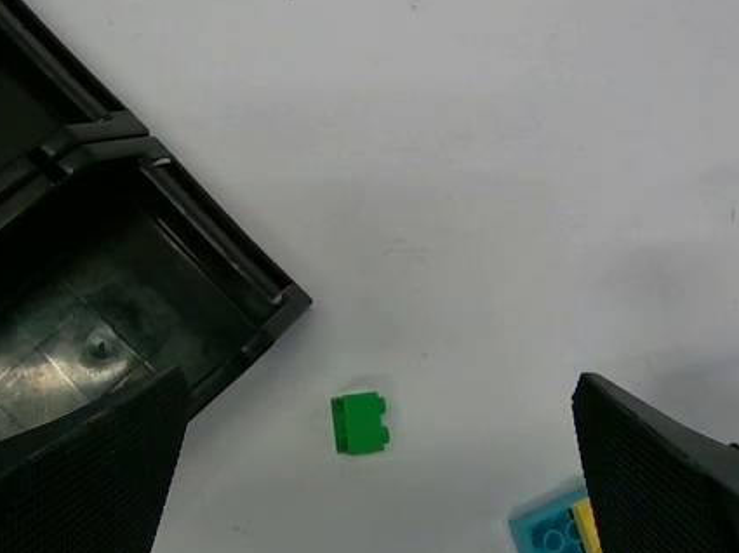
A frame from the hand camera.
In terms of distance to the camera, which is greater: the point at <465, 89> or the small green lego at <359, 425>? -> the point at <465, 89>
The black tray at <225, 253> to the small green lego at <359, 425>, how far (centimetres)? -> 11.1 centimeters
So how far away from us is the black tray at <225, 253> in this picture (centimetres)? -> 34.3 centimeters
What's the depth to the point at <372, 456> (centimetres)? -> 38.1 centimeters
Tell me: the point at <602, 37> or the point at <13, 155>, which is nearer the camera? -> the point at <13, 155>
From the camera, how far is the point at <345, 357> (centimetres)? -> 38.9 centimeters
What is the distance between the camera and the point at <98, 275> (centimetres)? -> 36.4 centimeters
